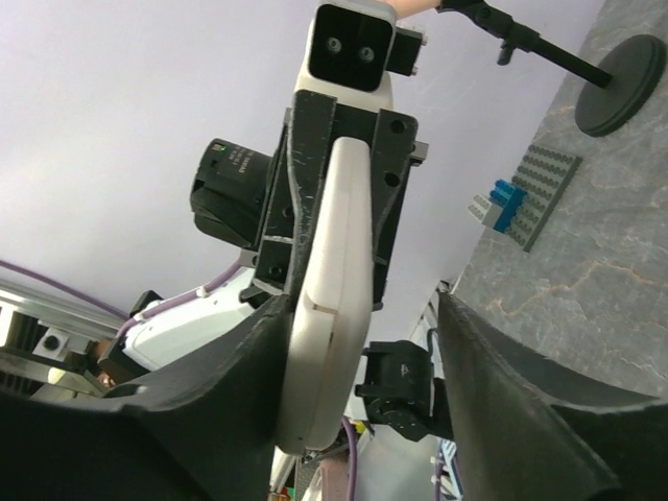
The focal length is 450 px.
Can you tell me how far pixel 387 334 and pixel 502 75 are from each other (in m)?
0.472

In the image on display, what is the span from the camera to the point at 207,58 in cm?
66.8

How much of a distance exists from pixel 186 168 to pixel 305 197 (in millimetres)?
585

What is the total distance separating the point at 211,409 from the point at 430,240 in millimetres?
703

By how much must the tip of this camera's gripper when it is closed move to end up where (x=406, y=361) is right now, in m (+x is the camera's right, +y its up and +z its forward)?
(0.066, -0.098, 0.316)

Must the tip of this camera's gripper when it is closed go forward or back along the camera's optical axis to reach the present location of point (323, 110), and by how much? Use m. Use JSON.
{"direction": "forward", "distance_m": 0.074}

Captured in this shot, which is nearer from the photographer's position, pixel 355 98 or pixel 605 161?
pixel 355 98

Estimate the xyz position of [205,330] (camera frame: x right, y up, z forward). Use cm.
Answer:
(-11.5, -7.2, 41.5)

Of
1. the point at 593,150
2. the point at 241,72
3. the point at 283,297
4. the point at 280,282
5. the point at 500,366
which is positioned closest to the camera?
the point at 500,366

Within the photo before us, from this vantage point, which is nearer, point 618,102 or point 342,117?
point 342,117

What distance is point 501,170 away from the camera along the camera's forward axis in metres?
0.709

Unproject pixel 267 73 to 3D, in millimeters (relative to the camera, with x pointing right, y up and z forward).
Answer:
(-96, 261, 672)

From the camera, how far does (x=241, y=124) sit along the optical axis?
0.697 metres

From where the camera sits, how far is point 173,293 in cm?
79.3

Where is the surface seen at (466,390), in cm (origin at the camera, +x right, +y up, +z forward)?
(3.2, -3.4, 10.6)

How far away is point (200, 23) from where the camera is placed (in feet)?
2.140

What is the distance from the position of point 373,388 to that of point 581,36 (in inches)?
23.49

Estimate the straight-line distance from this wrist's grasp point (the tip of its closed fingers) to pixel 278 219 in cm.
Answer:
9.3

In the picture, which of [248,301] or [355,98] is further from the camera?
[248,301]

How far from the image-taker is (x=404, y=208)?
738mm

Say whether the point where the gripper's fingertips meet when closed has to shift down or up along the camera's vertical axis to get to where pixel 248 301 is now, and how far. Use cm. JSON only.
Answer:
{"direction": "down", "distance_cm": 2.4}

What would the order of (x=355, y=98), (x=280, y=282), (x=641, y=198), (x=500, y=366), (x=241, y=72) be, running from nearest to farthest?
1. (x=500, y=366)
2. (x=280, y=282)
3. (x=355, y=98)
4. (x=641, y=198)
5. (x=241, y=72)

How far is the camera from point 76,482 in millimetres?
48

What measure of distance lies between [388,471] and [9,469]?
2.406 ft

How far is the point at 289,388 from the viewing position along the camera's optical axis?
10.8 cm

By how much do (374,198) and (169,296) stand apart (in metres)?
0.674

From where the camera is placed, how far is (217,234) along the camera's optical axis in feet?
1.149
